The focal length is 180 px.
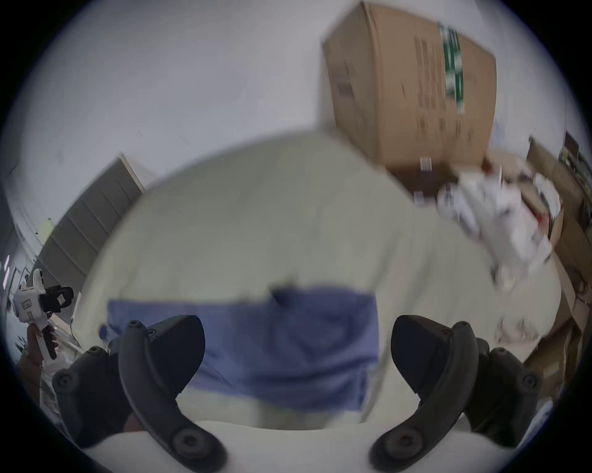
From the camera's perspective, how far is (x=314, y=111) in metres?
0.819

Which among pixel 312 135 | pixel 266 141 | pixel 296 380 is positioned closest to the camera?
pixel 296 380

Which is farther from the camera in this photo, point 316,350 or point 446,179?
point 446,179

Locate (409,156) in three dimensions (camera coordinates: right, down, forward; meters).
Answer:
(0.348, -0.245, 0.426)

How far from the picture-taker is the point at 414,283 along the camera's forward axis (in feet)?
0.780

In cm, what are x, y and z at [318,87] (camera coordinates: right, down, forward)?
(12.2, -80.6, 71.2)

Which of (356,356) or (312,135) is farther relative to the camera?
(312,135)

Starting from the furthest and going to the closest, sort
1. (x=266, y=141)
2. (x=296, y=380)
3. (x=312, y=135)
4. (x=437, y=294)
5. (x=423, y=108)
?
(x=266, y=141) > (x=312, y=135) > (x=423, y=108) > (x=437, y=294) > (x=296, y=380)

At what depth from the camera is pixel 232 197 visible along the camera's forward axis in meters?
0.504

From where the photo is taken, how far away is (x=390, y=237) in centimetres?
30.5

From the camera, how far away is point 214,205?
0.499 meters

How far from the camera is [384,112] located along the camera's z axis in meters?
0.342

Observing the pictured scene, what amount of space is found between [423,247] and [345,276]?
0.167 meters

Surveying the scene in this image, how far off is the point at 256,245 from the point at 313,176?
10.54 inches

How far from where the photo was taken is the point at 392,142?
403mm

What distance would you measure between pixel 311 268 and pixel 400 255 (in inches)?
6.44

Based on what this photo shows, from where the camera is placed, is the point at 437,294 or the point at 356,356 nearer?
the point at 356,356

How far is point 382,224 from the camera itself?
32.9cm

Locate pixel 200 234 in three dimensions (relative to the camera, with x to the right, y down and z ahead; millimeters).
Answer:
(-252, -7, 421)

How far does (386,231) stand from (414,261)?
0.082 m

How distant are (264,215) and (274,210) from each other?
0.090 ft

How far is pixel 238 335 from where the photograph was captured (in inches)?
9.45

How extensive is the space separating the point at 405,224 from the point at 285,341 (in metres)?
0.315
